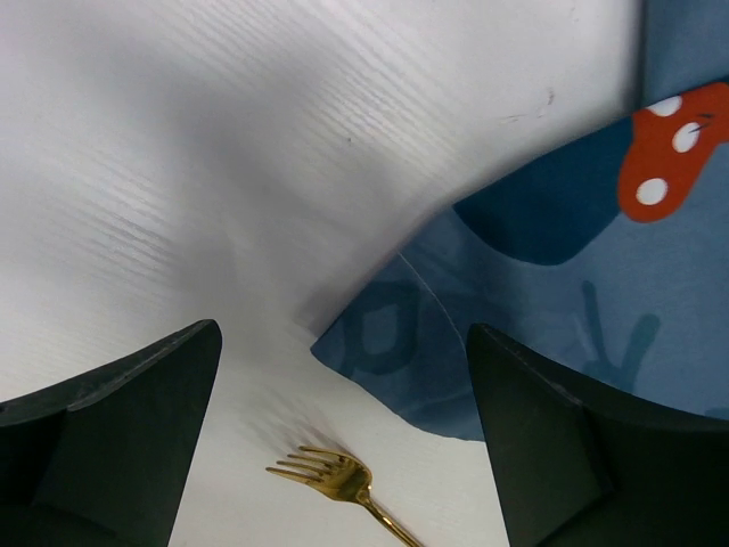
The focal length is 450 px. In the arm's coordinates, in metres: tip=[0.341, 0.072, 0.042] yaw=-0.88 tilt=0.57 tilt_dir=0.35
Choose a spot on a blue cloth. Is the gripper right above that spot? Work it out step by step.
Blue cloth: at (555, 256)
Going straight down, the gripper lands at: (333, 305)
Error right in the picture ~ 0.081 m
Error up in the picture ~ 0.019 m
Picture right, in the arm's axes = (cos(yaw), sin(yaw)) = (cos(-0.88), sin(-0.88)) = (0.637, -0.771)
Picture up, in the arm's axes = (-sin(yaw), cos(yaw)) = (0.771, 0.637)
Move = error right * picture right + error up * picture up = 0.081 * (0.637, -0.771) + 0.019 * (0.771, 0.637) = (0.066, -0.050) m
New position = tip + move = (0.341, 0.072) + (0.066, -0.050) = (0.407, 0.022) m
Length of the move = sqrt(0.066**2 + (-0.050)**2) = 0.083 m
Lined up (within 0.02 m)? 0.083 >= 0.02, so no
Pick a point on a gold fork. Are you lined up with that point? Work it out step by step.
Gold fork: at (335, 473)
Going straight down, the gripper lands at: (333, 305)
Error right in the picture ~ 0.000 m
Error up in the picture ~ -0.085 m
Picture right, in the arm's axes = (cos(yaw), sin(yaw)) = (cos(-0.88), sin(-0.88)) = (0.637, -0.771)
Picture up, in the arm's axes = (-sin(yaw), cos(yaw)) = (0.771, 0.637)
Move = error right * picture right + error up * picture up = 0.000 * (0.637, -0.771) + (-0.085) * (0.771, 0.637) = (-0.066, -0.054) m
New position = tip + move = (0.341, 0.072) + (-0.066, -0.054) = (0.275, 0.018) m
Length of the move = sqrt((-0.066)**2 + (-0.054)**2) = 0.085 m
Lined up (within 0.02 m)? 0.085 >= 0.02, so no
